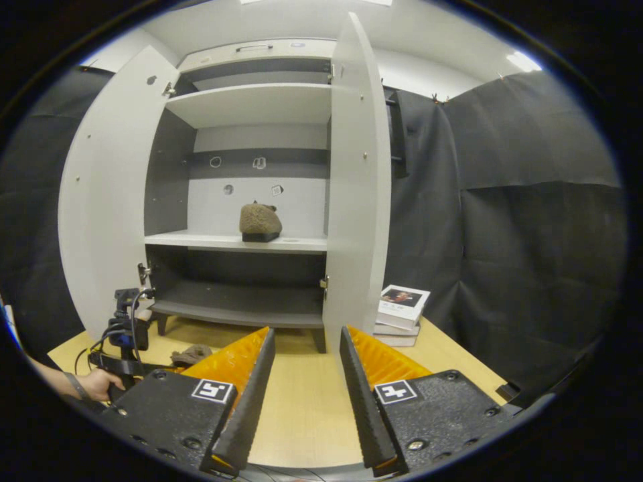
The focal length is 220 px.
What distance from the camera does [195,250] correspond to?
655 millimetres

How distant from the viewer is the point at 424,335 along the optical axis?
1.889 feet

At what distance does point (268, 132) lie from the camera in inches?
25.39

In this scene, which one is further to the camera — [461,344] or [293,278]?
[461,344]

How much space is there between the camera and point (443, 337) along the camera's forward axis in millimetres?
551

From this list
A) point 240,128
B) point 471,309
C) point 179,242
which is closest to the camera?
point 179,242

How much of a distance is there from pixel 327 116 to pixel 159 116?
1.659 feet

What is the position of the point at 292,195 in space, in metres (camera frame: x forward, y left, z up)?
(0.687, 0.094, 0.172)

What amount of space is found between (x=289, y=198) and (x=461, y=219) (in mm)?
936

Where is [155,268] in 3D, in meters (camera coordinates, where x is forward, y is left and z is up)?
(0.445, 0.442, -0.083)

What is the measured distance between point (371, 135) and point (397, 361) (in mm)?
223

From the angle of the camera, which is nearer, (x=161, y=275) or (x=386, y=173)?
(x=386, y=173)

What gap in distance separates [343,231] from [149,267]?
491mm

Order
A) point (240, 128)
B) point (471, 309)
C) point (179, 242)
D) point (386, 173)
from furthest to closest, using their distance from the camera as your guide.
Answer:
point (471, 309) → point (240, 128) → point (179, 242) → point (386, 173)

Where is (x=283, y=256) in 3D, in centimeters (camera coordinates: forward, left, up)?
(68.8, 12.3, -5.8)

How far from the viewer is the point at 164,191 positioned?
49.2cm

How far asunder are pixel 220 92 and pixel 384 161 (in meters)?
0.517

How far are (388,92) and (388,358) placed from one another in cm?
135.6

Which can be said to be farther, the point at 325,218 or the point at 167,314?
the point at 325,218

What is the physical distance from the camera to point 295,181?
681 mm

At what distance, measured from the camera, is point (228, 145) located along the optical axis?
639mm

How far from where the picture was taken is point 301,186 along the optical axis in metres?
0.685

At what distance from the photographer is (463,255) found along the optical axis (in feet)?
3.323
